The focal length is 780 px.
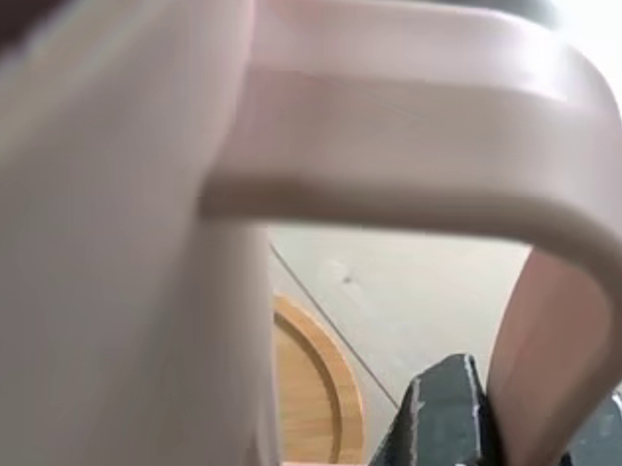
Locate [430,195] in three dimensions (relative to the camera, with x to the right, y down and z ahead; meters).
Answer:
(0.009, -0.003, 0.056)

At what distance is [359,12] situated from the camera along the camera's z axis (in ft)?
0.237

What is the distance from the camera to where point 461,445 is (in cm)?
6.8

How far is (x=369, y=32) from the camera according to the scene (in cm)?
7.0

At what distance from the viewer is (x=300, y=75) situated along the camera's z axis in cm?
6.5

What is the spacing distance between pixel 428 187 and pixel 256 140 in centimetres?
1.4

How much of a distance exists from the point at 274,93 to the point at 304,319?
18.9 centimetres

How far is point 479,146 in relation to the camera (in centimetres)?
5.8

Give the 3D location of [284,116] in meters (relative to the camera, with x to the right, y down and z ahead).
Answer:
(-0.002, -0.009, 0.062)

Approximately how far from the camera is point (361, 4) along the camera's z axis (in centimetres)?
7.3

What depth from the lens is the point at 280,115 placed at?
62 millimetres

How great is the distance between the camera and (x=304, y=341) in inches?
9.54

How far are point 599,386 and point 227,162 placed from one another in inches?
1.35

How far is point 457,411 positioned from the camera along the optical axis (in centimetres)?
7.2

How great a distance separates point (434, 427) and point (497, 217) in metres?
0.025

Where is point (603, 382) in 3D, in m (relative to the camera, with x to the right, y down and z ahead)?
(0.024, 0.012, 0.060)
